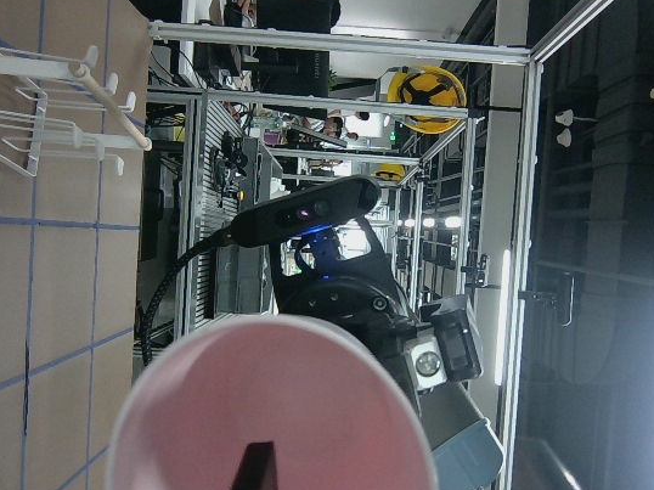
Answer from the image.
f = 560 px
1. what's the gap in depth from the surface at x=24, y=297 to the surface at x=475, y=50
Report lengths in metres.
about 0.444 metres
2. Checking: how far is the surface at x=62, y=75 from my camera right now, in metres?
about 0.666 metres
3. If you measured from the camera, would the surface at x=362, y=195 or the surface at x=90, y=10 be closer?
the surface at x=362, y=195
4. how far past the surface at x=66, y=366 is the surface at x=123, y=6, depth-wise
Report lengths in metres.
about 0.161 metres
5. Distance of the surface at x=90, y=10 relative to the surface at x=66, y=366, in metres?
about 0.642 metres
